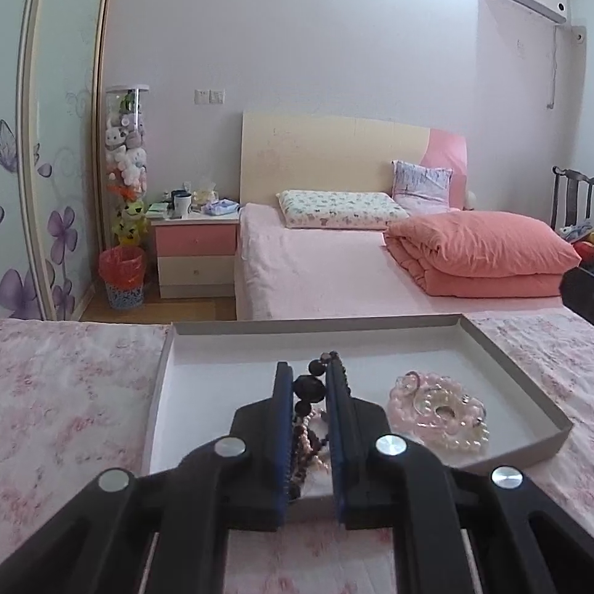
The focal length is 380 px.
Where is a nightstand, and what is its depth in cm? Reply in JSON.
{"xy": [195, 248], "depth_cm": 190.7}
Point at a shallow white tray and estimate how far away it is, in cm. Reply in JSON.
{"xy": [219, 367], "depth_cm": 34.5}
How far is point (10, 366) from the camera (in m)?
0.29
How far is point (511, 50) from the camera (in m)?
2.13
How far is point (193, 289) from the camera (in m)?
1.99
